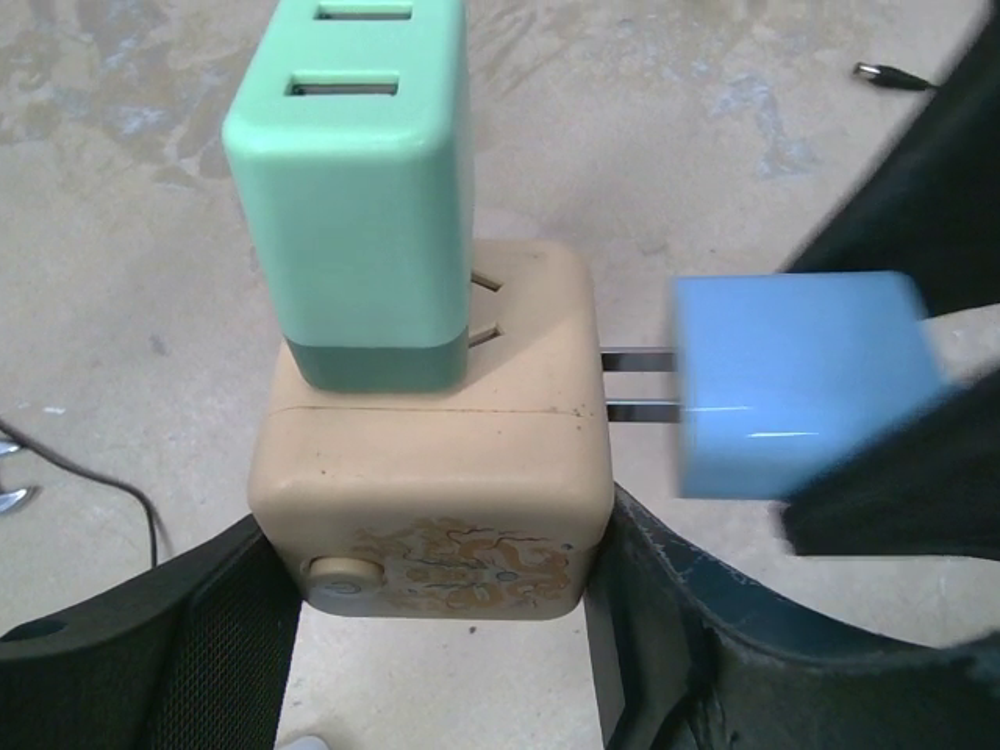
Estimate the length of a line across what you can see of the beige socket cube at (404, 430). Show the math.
Real size ≈ 5.2 cm
Opposite edges: (261, 430), (607, 430)
Size in the image = 607 − 261 = 346 px
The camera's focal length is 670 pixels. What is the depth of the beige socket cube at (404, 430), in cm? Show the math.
Distance from the camera = focal length × real size ÷ size in the image = 670 × 5.2 ÷ 346 = 10.1 cm
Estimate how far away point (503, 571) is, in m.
0.11
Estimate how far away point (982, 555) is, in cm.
10.6
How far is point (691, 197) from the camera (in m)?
0.31
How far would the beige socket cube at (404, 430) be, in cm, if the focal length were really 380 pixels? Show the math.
Distance from the camera = focal length × real size ÷ size in the image = 380 × 5.2 ÷ 346 = 5.7 cm
